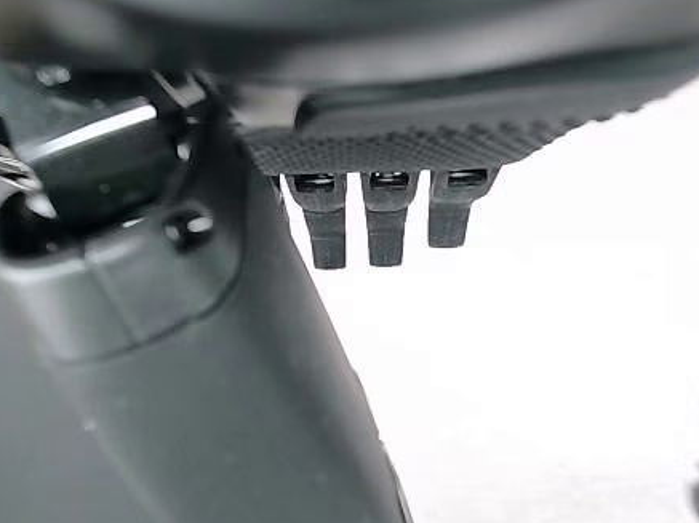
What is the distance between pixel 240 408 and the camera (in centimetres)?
5.9

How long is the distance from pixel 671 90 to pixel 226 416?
7.0 centimetres

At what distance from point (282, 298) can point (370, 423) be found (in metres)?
0.028

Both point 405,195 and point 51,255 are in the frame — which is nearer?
point 51,255

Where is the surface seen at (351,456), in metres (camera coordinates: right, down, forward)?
(0.000, 0.029, 0.069)

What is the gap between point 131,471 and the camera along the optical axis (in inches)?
2.38

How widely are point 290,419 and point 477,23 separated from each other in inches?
2.02

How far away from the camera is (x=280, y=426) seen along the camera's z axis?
0.201 ft

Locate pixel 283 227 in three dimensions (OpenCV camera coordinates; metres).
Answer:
(-0.009, -0.005, 0.066)

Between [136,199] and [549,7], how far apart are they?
49mm

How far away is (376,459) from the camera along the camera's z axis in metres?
0.074

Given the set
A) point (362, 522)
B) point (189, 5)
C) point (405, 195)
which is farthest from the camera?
point (405, 195)

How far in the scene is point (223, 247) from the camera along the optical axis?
0.056m

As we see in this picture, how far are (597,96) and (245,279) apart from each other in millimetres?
50

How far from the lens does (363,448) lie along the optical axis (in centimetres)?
7.1

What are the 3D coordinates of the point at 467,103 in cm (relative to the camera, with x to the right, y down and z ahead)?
(1.5, -2.0, 6.6)

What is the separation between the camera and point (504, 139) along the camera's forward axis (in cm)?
7.7

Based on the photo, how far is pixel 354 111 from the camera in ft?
0.214

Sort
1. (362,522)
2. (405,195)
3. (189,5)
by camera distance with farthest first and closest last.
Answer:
(405,195) → (362,522) → (189,5)

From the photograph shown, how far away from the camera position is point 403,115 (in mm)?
68

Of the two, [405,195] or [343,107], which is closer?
[343,107]

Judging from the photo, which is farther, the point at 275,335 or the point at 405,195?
the point at 405,195
